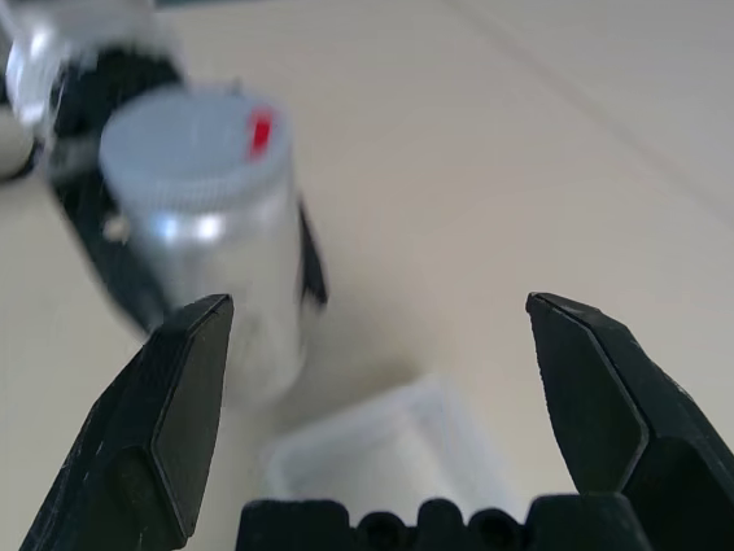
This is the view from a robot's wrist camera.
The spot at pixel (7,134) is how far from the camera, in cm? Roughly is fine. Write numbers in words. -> Forty-four centimetres
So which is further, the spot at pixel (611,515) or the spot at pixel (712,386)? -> The spot at pixel (712,386)
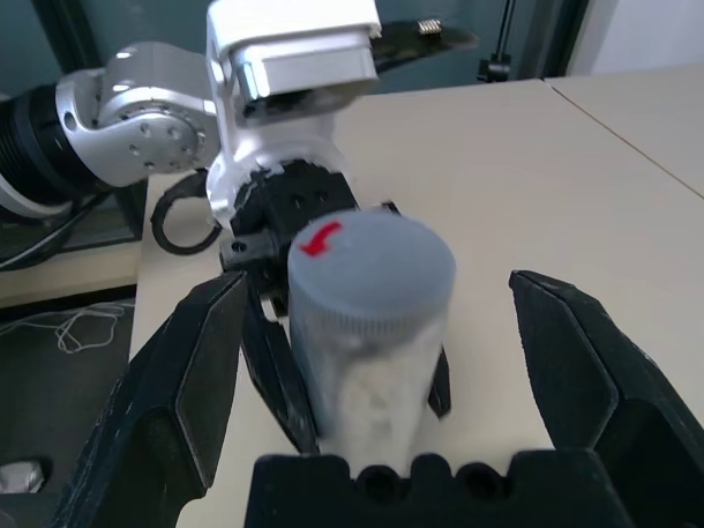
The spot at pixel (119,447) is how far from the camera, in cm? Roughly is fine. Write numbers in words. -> Seven centimetres
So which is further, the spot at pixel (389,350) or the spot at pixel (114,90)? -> The spot at pixel (114,90)
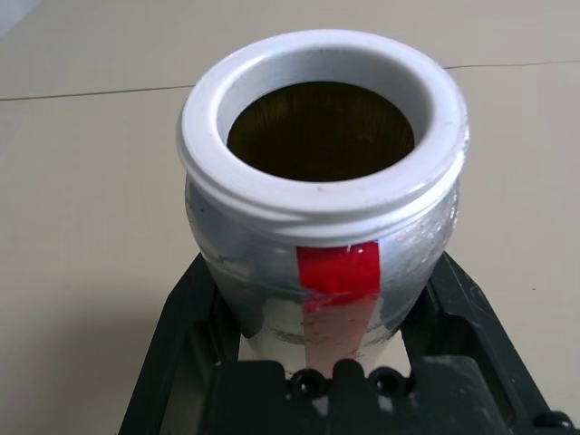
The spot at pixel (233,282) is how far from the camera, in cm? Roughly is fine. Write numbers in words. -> Seven centimetres
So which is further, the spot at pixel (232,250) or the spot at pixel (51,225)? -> The spot at pixel (51,225)
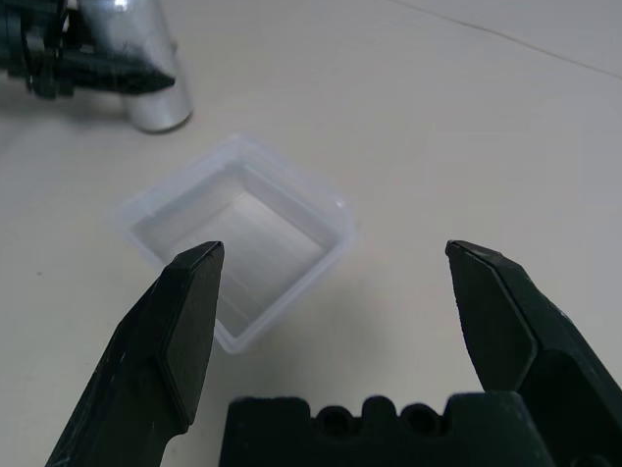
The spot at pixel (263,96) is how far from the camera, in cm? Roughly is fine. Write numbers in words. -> Thirty-eight centimetres
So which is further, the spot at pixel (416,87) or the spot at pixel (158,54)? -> The spot at pixel (416,87)
